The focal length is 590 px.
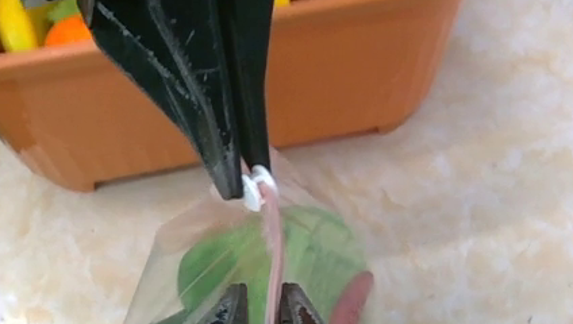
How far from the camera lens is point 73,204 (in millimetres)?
464

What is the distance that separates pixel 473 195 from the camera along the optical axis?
0.458m

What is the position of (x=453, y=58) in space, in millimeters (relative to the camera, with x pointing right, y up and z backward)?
(152, 93, -543)

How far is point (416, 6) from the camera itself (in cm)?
35.7

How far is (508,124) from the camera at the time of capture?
1.631ft

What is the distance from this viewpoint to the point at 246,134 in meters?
0.200

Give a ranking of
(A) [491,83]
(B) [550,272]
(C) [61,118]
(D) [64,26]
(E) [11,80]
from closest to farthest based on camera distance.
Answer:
1. (E) [11,80]
2. (C) [61,118]
3. (B) [550,272]
4. (D) [64,26]
5. (A) [491,83]

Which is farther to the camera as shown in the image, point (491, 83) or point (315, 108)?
point (491, 83)

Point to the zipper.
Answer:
[275,246]

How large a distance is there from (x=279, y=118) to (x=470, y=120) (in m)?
0.176

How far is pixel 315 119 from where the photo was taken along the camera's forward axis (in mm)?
444

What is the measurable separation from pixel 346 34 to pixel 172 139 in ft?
0.485

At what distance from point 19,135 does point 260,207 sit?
0.258 meters

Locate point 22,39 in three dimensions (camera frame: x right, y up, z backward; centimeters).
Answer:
(-19.8, 9.1, -44.3)

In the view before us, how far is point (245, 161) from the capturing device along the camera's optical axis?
0.680ft

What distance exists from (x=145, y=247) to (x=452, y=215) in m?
0.235

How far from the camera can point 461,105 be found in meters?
0.510

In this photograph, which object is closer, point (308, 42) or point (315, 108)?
point (308, 42)
